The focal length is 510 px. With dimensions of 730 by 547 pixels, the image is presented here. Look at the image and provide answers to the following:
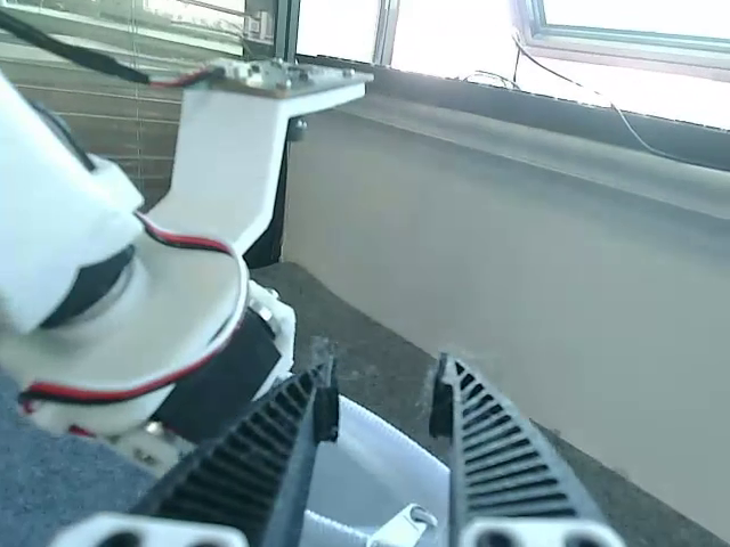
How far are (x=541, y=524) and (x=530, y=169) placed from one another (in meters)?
0.443

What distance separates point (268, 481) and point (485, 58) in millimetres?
1073

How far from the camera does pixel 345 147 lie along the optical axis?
661mm

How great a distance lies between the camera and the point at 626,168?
1.311 ft

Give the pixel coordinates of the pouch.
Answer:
(365,456)

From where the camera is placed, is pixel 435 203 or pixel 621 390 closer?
pixel 621 390

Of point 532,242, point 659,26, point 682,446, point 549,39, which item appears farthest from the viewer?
point 549,39

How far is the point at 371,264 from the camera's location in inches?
25.70

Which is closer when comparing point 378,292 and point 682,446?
point 682,446

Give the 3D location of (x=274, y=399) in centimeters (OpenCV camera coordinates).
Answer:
(-2.2, 2.7, 10.9)

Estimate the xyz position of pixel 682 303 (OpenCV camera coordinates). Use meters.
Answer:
(0.237, 0.023, 0.402)

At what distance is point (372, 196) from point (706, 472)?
0.434 metres

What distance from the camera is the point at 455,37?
958mm

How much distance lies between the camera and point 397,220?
61.0 centimetres

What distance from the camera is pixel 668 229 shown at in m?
0.402

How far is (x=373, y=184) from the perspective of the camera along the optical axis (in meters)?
0.632

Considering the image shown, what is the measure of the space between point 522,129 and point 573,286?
5.85 inches

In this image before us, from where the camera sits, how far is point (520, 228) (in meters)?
0.497
